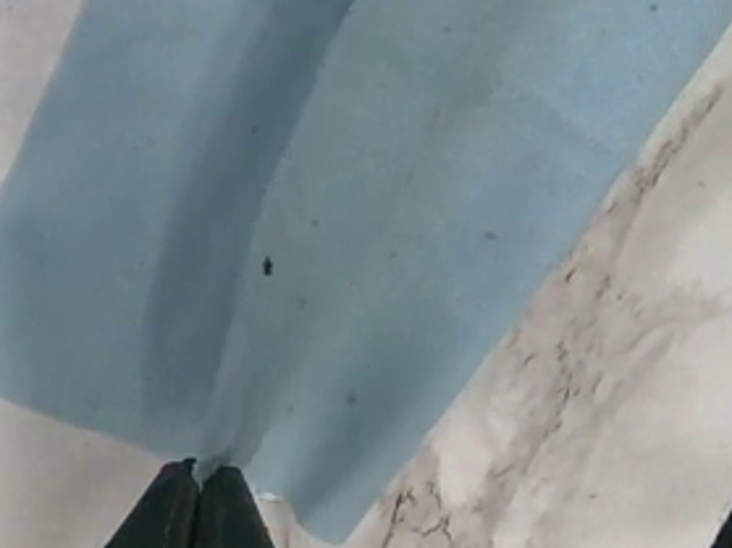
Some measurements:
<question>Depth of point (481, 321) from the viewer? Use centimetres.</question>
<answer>16.4cm</answer>
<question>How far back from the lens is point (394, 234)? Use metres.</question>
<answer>0.154m</answer>
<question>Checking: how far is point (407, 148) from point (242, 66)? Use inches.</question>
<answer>1.0in</answer>
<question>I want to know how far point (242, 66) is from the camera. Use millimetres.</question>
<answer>138mm</answer>
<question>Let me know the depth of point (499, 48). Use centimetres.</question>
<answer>14.5cm</answer>
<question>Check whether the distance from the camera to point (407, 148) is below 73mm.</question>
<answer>no</answer>
